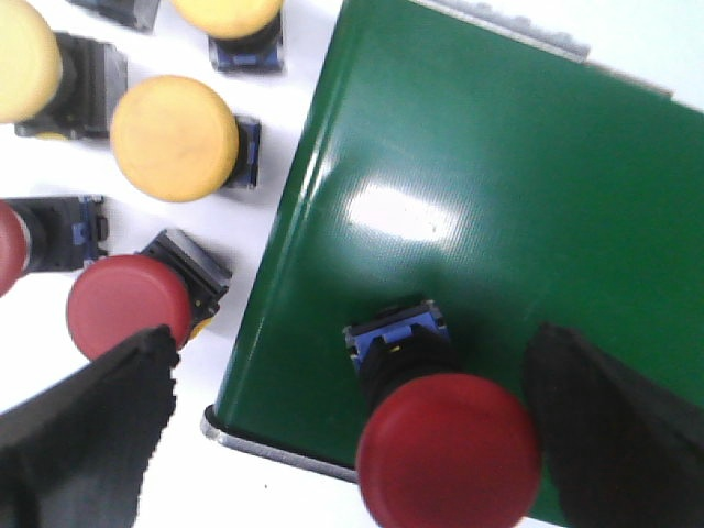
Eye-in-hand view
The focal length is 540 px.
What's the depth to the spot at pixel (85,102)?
It's roughly 199 millimeters from the lens.
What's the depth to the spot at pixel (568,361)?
It's roughly 96 millimeters from the lens.
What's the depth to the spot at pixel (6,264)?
It's roughly 168 millimeters from the lens.
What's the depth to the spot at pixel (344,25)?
It's roughly 173 millimeters from the lens.
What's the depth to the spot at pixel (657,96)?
It's roughly 177 millimeters from the lens.
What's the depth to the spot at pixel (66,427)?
It's roughly 72 millimeters from the lens.
